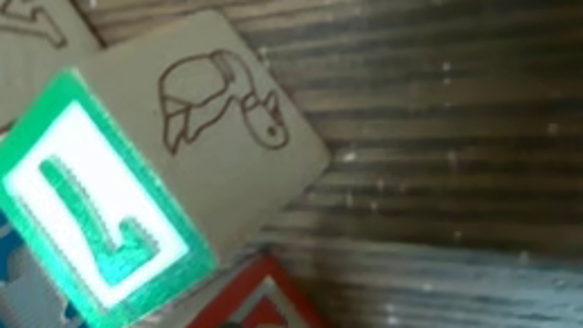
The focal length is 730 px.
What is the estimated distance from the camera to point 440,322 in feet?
0.368

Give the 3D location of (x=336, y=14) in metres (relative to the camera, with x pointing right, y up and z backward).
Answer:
(0.006, 0.021, -0.099)

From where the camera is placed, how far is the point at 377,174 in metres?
0.107

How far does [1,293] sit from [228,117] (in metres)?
0.055

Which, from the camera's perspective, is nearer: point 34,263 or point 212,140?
point 212,140

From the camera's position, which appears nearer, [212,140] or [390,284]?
[212,140]

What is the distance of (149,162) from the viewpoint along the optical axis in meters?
0.086

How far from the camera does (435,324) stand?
113mm

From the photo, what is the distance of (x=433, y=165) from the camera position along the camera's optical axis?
3.99 inches

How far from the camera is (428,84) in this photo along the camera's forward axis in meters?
0.097

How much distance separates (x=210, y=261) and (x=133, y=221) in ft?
0.037

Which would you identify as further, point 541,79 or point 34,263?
point 34,263

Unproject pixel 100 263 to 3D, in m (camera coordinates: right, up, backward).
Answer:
(-0.025, -0.013, -0.096)

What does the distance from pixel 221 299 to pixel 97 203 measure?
2.9cm

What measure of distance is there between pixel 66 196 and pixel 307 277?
0.044 m

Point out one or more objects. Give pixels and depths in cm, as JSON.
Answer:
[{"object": "wooden block", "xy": [102, 219], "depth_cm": 9.3}]

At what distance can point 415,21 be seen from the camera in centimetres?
9.4

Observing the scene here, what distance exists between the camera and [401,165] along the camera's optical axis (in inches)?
4.09
